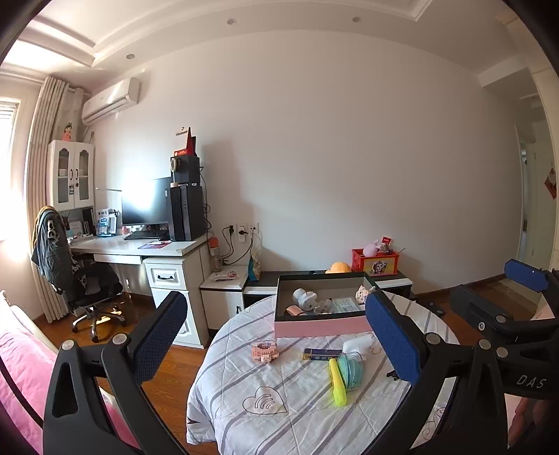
### If I drew a straight line from the teal case at (350, 366) to the blue bar at (321, 354), how long would it be?
3.3 inches

### Could you check which is nearer to the camera, the blue bar at (321, 354) or the pink box at (323, 327)?
the blue bar

### Let me know whether the round table at (280, 413) is farther from the camera than 6.6 inches. Yes or no?
yes

### Estimate how far the pink box at (323, 327) lies from the pink block toy at (265, 351) in the physical scene.
5.7 inches

### What distance separates the surface at (317, 121) from the camera?
60.0 inches

